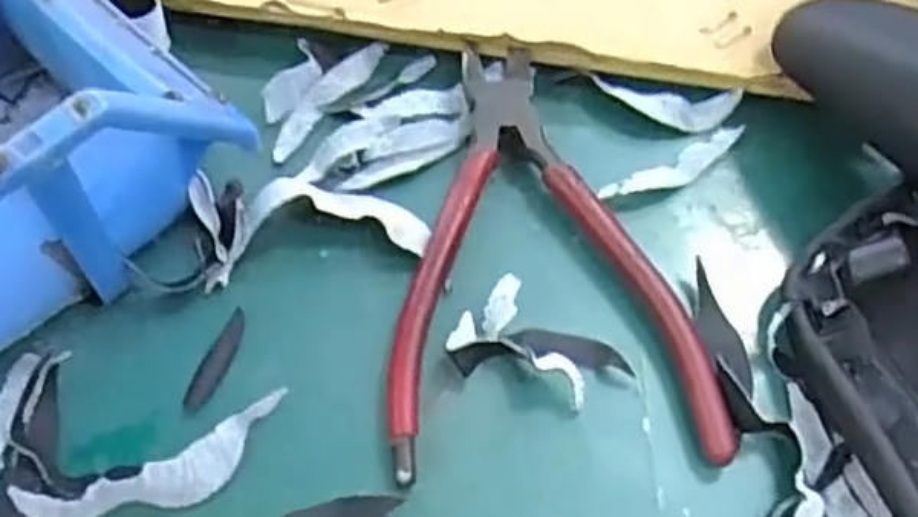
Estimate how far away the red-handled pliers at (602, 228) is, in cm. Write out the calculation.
Edges: (468, 47), (731, 460)
Real size across the line of sight ≈ 15.3 cm
Size in the image = √((731 - 468)² + (460 - 47)²) = 490 px
Focal length ≈ 940 px
Depth = focal length × real size / size in the image = 940 × 15.3 / 490 = 29.4 cm
